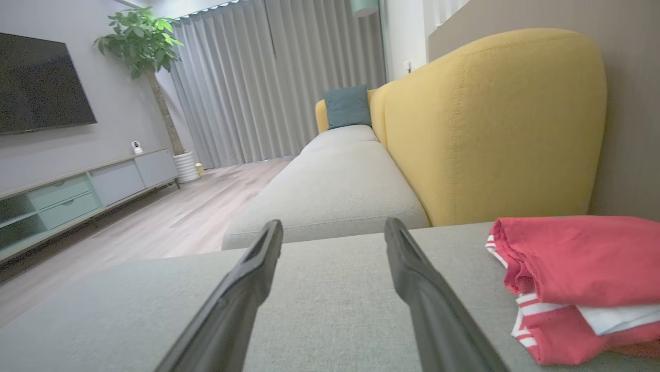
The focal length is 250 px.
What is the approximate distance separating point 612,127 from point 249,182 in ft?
8.873

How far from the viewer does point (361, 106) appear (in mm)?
2659

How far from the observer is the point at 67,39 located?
82.15 inches

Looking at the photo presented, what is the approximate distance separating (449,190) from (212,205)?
6.717ft

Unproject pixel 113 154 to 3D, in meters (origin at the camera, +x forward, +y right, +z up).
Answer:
(2.438, -2.134, 0.507)

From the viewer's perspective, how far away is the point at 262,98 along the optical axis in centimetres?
358.1

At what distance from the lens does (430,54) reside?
60.83 inches

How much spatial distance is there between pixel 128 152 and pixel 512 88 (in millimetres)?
3285

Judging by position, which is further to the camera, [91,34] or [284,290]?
[91,34]

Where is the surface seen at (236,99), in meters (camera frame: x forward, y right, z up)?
(3.594, -1.332, 1.519)

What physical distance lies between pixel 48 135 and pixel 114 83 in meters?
0.955

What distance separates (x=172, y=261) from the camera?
0.514 metres

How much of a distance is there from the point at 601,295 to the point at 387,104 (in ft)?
4.366

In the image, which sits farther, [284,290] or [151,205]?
[151,205]

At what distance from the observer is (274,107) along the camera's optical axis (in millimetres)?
3632

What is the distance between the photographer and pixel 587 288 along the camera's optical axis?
19.2cm

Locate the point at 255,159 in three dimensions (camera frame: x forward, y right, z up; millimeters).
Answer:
(3954, -1169, 723)

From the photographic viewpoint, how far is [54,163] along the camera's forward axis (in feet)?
6.249

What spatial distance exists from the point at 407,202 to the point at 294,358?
0.505 m

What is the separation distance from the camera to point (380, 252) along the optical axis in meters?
0.386

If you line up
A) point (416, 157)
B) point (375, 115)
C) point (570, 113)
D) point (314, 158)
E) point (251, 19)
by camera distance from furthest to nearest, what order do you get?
point (251, 19)
point (375, 115)
point (314, 158)
point (416, 157)
point (570, 113)

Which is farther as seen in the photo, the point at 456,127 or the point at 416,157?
the point at 416,157

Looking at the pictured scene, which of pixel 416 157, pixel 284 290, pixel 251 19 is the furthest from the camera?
pixel 251 19
